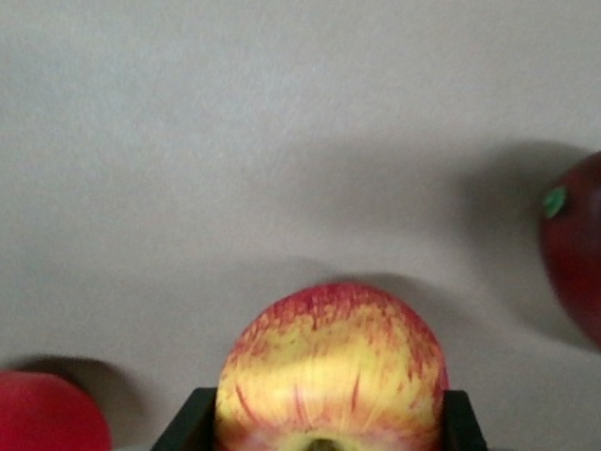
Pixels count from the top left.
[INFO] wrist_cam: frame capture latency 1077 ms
Prompt: Going by depth from the camera, is the point at (342, 267) the nearer one relative to the apple at pixel (332, 369)?
Response: no

Prompt: What depth does the camera see the point at (86, 250) at? Roughly is fine. Reply in plain English.
Response: Roughly 22 cm from the viewpoint.

Prompt: Need depth of the point at (51, 63) from the camera. Roughly is fine. Reply in plain English.
Response: Looks like 21 cm.

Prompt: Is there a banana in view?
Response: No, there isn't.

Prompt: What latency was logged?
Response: The logged frame capture latency was 1077 ms.

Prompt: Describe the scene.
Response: A red and yellow apple sits between dark gripper fingers at the bottom of the view. A bright red rounded object is partly visible at the lower left, and a dark red one with a green spot is at the right edge. They rest on a plain grey surface with soft shadows.

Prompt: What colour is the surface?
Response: Grey

Prompt: Find the depth of the point at (158, 229). Roughly is fine. Reply in plain English.
Response: Around 21 cm.

